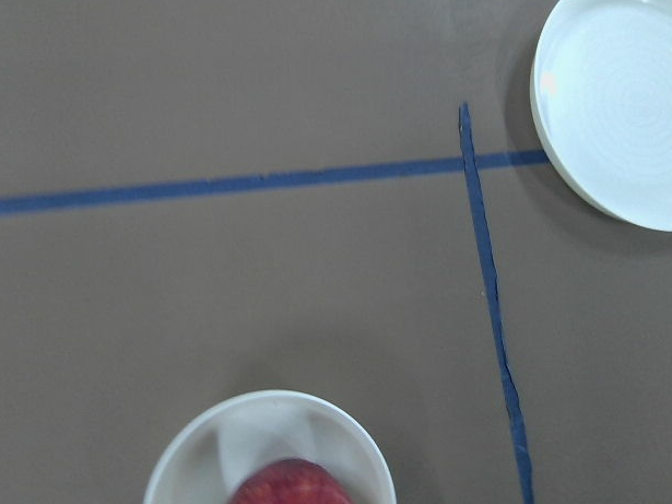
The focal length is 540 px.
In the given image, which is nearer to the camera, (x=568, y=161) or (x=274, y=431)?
(x=274, y=431)

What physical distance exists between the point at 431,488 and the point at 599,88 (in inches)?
11.66

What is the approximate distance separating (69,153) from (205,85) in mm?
95

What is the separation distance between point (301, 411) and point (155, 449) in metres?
0.090

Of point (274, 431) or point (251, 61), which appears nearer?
point (274, 431)

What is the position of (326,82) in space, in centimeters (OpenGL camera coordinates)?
(-0.6, 11.3, -35.9)

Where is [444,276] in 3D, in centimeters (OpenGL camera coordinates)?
(7.0, -1.6, -34.2)

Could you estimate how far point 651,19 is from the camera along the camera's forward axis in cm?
37.8

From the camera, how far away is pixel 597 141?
14.09 inches

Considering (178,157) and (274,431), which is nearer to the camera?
(274,431)

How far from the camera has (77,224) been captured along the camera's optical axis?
1.127ft

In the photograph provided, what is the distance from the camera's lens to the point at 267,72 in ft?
1.181

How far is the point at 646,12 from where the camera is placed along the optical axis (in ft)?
1.239

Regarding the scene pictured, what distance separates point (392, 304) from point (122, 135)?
203 millimetres

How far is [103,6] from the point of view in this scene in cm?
36.1

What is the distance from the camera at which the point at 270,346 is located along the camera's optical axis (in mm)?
335

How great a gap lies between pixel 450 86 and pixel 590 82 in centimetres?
10.3

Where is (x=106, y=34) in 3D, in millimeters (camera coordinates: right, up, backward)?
(-149, 142, -359)

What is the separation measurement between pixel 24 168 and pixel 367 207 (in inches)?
8.50

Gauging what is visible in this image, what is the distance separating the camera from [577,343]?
1.124ft

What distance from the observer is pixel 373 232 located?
344 millimetres
